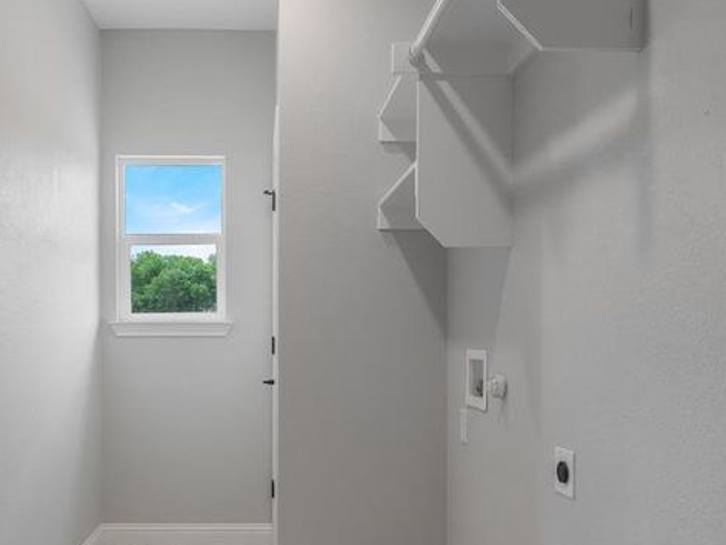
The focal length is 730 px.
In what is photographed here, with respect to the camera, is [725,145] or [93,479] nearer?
[725,145]

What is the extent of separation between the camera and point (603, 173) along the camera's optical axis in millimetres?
1620

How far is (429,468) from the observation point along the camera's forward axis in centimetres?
286

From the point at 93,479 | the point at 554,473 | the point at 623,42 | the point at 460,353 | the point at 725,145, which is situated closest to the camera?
the point at 725,145

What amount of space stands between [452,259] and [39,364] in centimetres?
161

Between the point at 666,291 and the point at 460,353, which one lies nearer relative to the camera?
the point at 666,291

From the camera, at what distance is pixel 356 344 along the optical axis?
2.87 m

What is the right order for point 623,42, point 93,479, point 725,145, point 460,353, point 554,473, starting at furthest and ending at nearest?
1. point 93,479
2. point 460,353
3. point 554,473
4. point 623,42
5. point 725,145

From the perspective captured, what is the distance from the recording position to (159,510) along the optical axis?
3.63 metres

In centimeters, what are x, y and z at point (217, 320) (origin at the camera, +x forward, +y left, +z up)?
(376, 76, -25)

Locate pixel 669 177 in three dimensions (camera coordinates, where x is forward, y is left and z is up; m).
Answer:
(1.37, -0.53, 0.16)

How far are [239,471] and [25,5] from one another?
2.33 metres

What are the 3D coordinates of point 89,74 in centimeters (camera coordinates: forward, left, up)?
(352, 132, 94)

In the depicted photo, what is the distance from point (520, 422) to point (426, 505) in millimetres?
941

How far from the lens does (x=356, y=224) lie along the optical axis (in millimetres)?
2905

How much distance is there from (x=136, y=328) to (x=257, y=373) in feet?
2.19

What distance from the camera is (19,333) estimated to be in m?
2.42

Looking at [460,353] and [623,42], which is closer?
[623,42]

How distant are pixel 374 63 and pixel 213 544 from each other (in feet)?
8.04

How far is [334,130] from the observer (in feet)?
9.58

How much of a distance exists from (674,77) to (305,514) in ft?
6.79

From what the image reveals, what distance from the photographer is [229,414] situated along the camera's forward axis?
146 inches

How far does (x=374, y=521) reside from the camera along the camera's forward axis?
2825 millimetres
